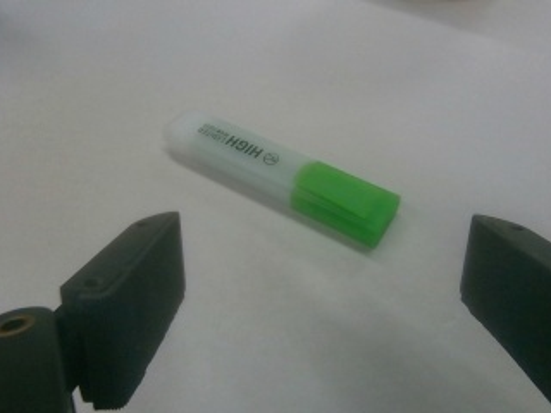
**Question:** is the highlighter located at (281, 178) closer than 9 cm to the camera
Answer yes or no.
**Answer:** No.

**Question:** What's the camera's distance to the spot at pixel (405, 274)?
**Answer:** 14.5 cm.

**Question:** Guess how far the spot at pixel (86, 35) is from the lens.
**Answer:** 28.9 cm.

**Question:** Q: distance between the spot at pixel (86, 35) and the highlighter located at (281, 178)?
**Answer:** 22.4 cm.

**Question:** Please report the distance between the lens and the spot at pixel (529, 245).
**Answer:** 7.7 cm.

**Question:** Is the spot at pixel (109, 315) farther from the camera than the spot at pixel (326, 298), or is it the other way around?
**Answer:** The spot at pixel (326, 298).

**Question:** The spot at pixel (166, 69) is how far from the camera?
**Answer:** 24.9 cm.

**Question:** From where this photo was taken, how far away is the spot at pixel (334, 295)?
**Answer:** 14.5 cm.

